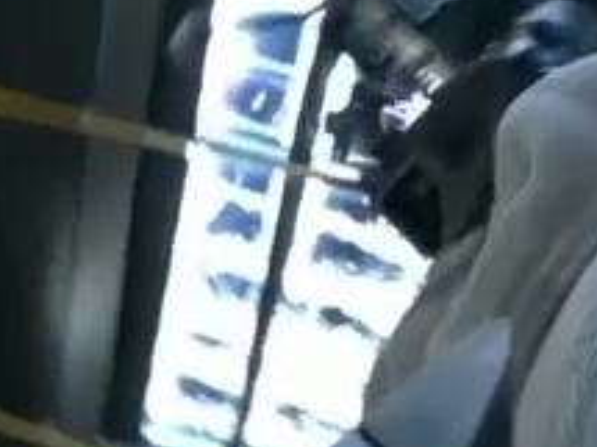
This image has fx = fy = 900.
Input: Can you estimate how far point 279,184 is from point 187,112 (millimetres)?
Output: It's about 474 mm.
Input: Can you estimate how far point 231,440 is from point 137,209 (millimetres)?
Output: It's about 1184 mm.
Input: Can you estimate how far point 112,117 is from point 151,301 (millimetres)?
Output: It's about 848 mm.
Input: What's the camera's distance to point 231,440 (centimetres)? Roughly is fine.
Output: The depth is 446 cm.
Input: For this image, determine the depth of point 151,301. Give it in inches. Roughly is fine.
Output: 170 in.
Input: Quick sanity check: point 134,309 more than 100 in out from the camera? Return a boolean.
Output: true
